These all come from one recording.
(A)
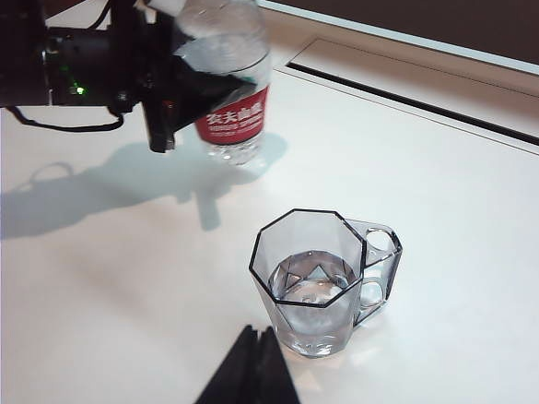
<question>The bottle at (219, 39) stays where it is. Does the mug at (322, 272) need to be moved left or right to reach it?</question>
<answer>left</answer>
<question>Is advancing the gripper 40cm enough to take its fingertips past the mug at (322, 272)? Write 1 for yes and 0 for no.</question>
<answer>1</answer>
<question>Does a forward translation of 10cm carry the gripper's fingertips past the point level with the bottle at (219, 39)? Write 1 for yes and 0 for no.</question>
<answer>0</answer>
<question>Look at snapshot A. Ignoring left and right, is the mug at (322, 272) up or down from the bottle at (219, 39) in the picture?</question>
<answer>down</answer>
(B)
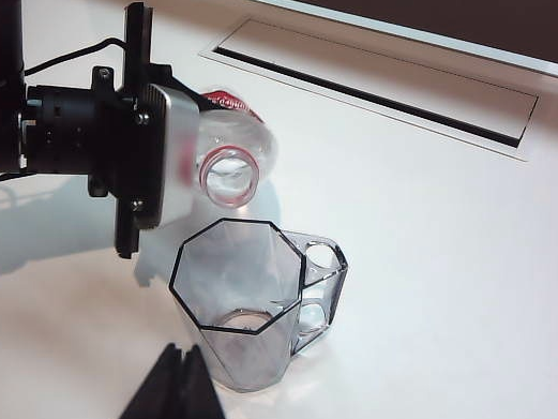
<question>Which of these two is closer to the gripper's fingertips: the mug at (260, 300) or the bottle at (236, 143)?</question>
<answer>bottle</answer>
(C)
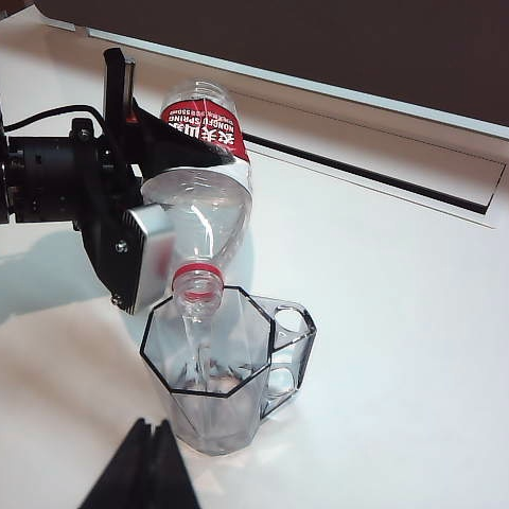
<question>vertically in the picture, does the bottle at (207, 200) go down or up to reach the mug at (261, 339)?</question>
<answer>down</answer>
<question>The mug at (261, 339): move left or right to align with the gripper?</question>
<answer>left</answer>
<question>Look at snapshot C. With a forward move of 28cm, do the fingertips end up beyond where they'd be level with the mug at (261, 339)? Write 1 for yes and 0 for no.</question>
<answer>1</answer>
